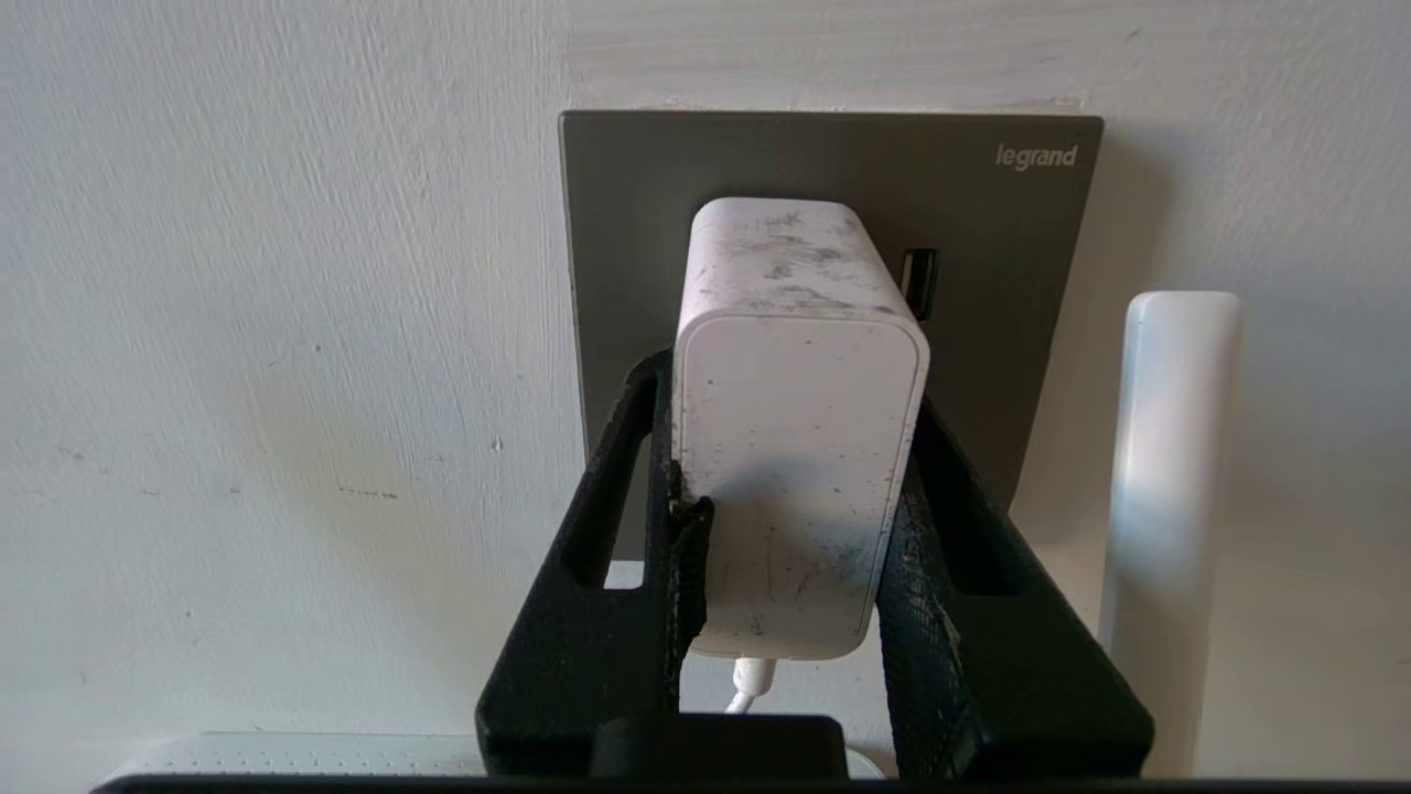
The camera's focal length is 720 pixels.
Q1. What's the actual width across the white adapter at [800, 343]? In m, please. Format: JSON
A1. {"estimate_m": 0.030}

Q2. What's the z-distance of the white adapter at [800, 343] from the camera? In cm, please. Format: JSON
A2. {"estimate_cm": 8.6}

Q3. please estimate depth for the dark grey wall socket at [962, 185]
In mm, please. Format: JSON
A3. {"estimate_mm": 123}

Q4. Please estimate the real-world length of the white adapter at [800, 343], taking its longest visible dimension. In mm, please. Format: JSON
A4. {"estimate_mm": 73}

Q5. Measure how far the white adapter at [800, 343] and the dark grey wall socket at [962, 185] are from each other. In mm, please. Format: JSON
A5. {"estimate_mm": 58}

